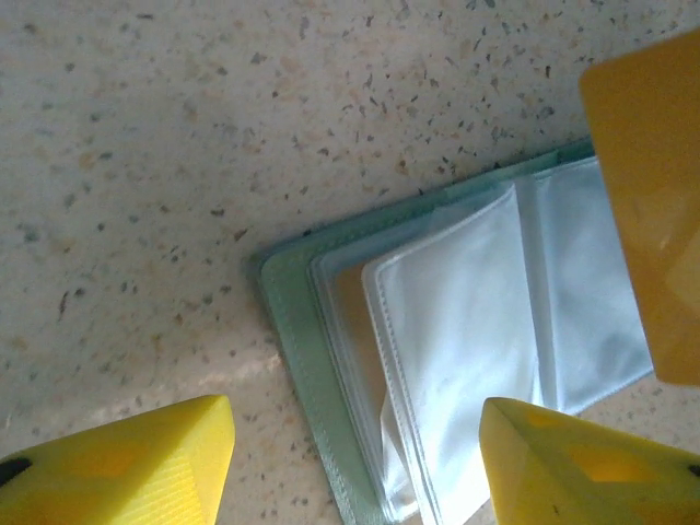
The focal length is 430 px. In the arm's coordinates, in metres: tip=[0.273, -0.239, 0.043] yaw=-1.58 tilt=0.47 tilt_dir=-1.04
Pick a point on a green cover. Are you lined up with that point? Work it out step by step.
Green cover: pixel (282, 278)
Where the gripper would land: (311, 357)
Error right in the picture ≈ -0.007 m
Error up in the picture ≈ 0.025 m
Picture right, in the arm's axes = (cos(yaw), sin(yaw)) = (cos(-1.58), sin(-1.58)) = (-0.009, -1.000)
Picture up, in the arm's axes = (-sin(yaw), cos(yaw)) = (1.000, -0.009)
Move = error right * picture right + error up * picture up = -0.007 * (-0.009, -1.000) + 0.025 * (1.000, -0.009) = (0.025, 0.007) m
Target = tip + move = (0.273, -0.239) + (0.025, 0.007) = (0.298, -0.232) m
Distance to move = sqrt(0.025^2 + 0.007^2) = 0.026 m
Lined up (within 0.02 m)? 0.026 >= 0.02, so no
